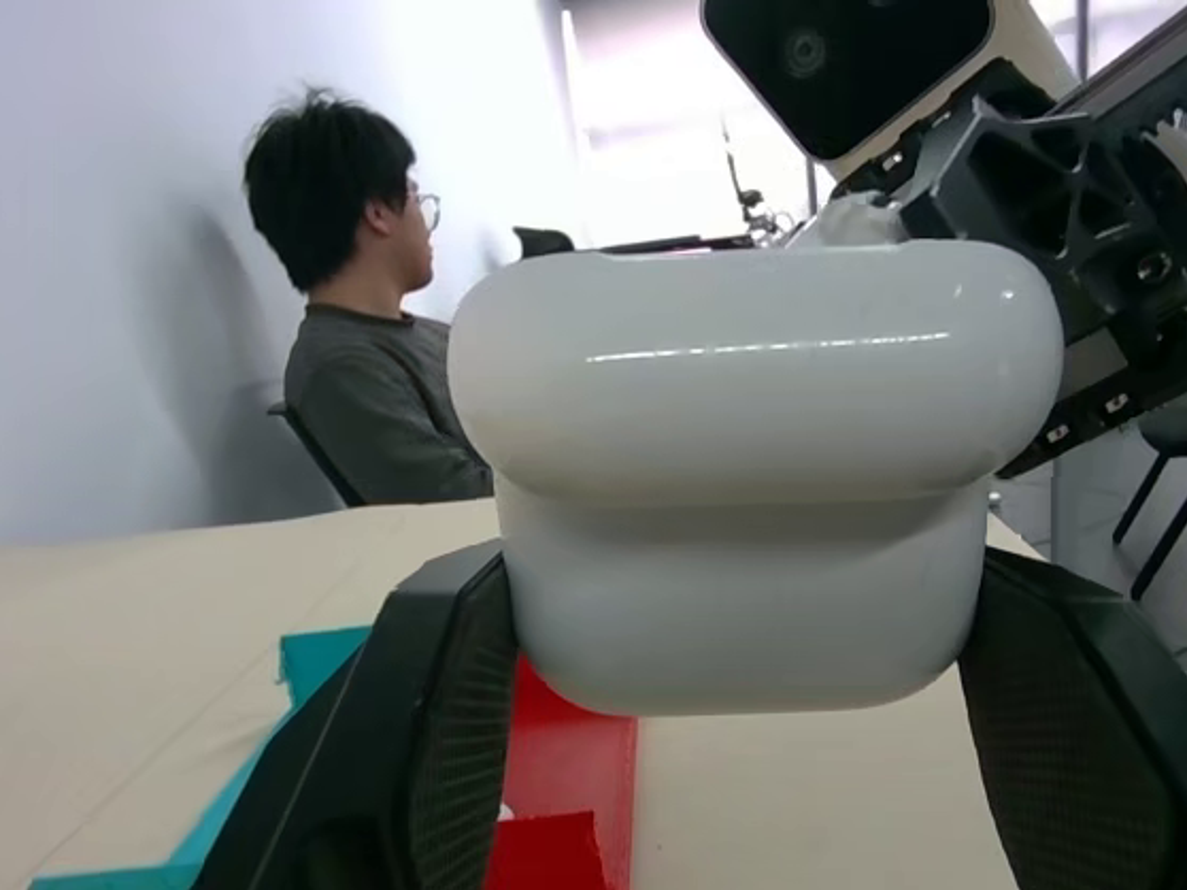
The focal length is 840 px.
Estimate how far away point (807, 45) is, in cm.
15.5
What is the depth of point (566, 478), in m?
0.077
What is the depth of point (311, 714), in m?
0.066
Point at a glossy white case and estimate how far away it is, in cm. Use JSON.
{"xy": [739, 446], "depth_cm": 7.3}
